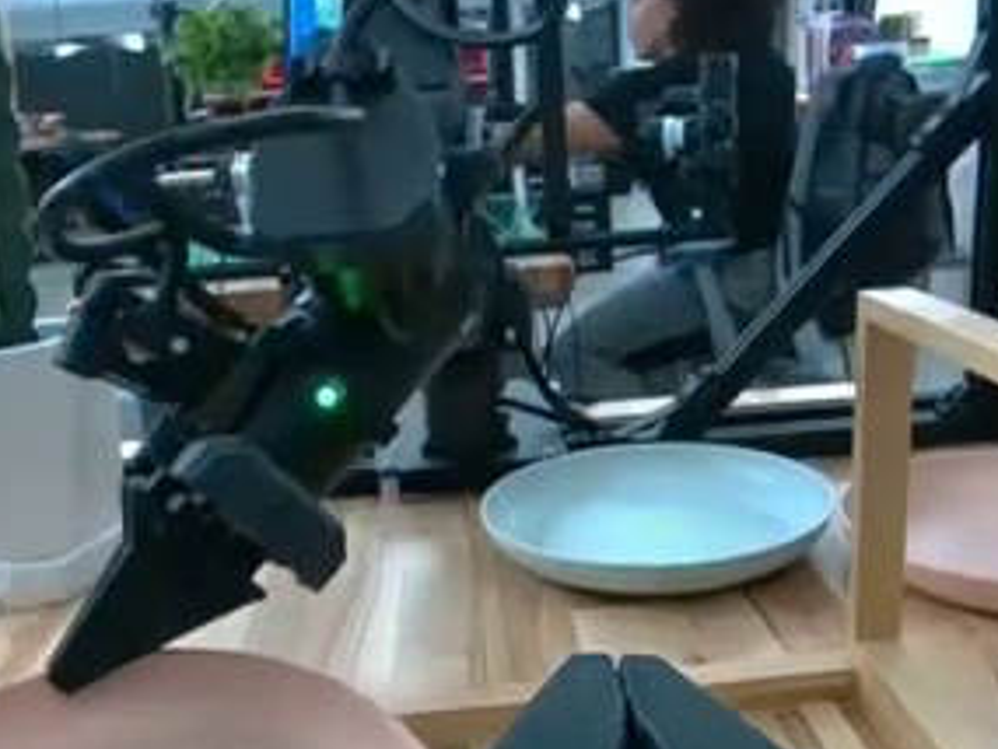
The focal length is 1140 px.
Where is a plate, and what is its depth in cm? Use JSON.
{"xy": [642, 519], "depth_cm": 67.7}
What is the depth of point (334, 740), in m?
0.40
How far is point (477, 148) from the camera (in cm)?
44.7
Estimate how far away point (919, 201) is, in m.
0.71
